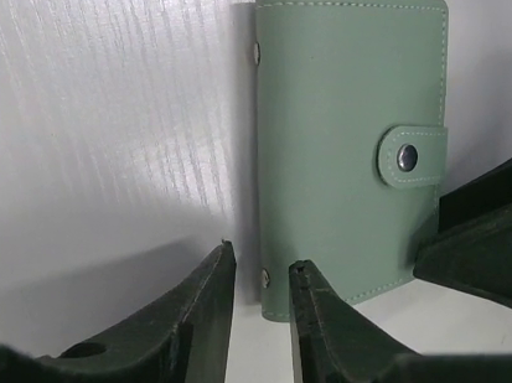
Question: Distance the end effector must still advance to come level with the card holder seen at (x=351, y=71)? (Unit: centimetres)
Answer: Approximately 4.8 centimetres

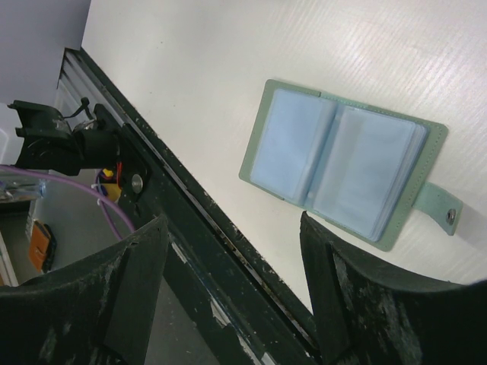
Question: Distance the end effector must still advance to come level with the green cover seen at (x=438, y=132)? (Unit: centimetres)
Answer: Approximately 7.9 centimetres

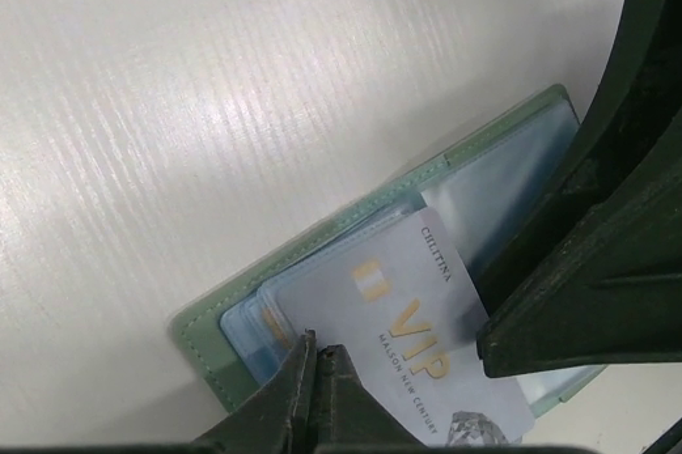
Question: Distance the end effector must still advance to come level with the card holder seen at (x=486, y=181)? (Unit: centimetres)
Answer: Approximately 6.0 centimetres

